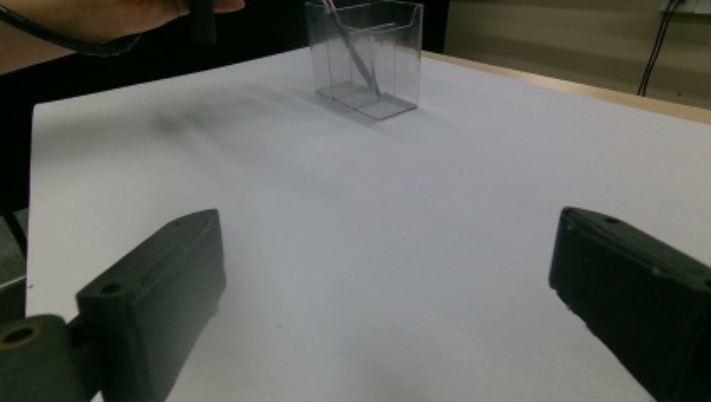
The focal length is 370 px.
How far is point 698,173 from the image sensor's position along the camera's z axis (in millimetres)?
258

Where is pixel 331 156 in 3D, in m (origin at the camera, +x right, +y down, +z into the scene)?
(-0.020, -0.037, 0.313)

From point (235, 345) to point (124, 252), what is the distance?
114 mm

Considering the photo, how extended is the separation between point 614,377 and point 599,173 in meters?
0.170

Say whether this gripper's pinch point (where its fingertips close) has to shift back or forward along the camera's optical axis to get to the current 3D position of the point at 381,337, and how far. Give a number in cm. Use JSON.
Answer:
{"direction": "forward", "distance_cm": 5.5}

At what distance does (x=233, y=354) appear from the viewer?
0.544 feet

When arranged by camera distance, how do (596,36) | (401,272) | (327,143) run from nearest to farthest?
(401,272) < (327,143) < (596,36)

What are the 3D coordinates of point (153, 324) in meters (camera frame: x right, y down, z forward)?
(-0.034, 0.021, 0.061)

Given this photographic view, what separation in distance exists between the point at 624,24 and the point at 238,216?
139.8 centimetres

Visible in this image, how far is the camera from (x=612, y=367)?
0.482 feet

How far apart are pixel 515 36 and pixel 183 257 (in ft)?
5.165

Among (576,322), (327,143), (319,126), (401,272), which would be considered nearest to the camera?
(576,322)

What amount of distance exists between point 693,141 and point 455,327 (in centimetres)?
28.4

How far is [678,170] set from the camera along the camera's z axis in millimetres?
262

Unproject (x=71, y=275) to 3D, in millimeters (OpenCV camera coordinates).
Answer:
(-169, 45, 216)

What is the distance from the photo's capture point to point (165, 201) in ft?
0.892

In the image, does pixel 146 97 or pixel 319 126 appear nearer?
pixel 319 126

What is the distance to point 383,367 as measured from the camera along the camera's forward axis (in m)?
0.155

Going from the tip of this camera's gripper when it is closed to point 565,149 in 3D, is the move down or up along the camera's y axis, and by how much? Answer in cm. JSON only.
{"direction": "up", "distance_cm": 4.8}

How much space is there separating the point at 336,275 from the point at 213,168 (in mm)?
169

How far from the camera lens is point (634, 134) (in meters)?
0.311

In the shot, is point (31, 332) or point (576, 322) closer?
point (31, 332)

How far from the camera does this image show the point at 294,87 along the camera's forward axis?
1.535 ft

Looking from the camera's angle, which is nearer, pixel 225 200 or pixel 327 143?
pixel 225 200

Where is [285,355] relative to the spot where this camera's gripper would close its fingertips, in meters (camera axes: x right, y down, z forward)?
(-0.040, 0.063, 0.051)

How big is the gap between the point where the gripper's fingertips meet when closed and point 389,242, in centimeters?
10.9

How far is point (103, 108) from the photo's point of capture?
0.458 metres
